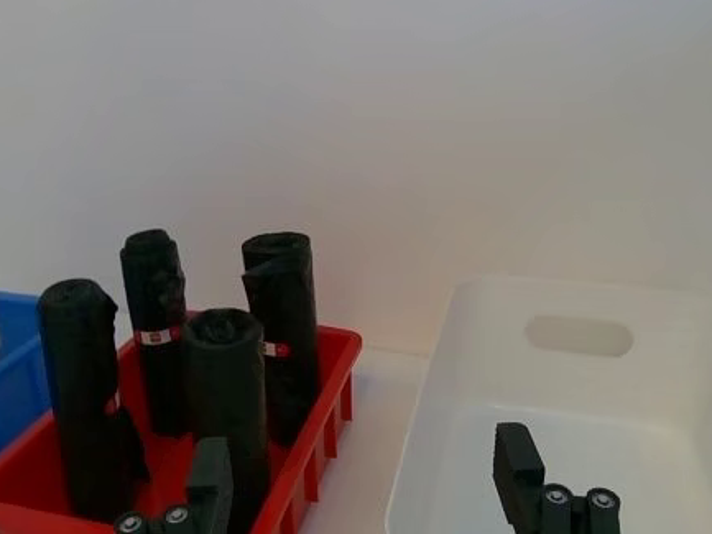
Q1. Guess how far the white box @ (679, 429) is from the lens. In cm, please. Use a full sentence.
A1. The range from the camera to the white box @ (679, 429) is 48.8 centimeters.

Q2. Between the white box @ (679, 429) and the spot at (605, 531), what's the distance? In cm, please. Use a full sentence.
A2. The direct distance between the white box @ (679, 429) and the spot at (605, 531) works out to 40.5 centimeters.

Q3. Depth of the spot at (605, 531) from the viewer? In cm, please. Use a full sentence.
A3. The range from the camera to the spot at (605, 531) is 13.7 centimeters.

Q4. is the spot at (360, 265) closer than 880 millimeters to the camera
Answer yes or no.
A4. Yes

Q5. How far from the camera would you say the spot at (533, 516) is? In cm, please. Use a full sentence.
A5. The depth of the spot at (533, 516) is 14.2 centimeters.

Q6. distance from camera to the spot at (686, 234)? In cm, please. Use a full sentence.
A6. The spot at (686, 234) lies at roughly 51.1 centimeters from the camera.

